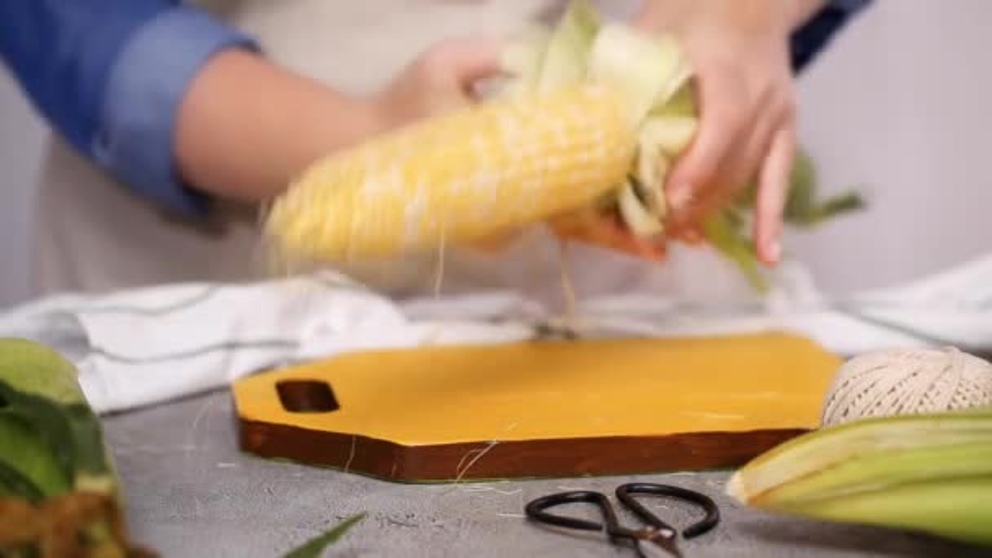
Need to know how long the yellow cutting board seen at [537, 408] is before moving on. I need it in centimetres. 30.0 centimetres
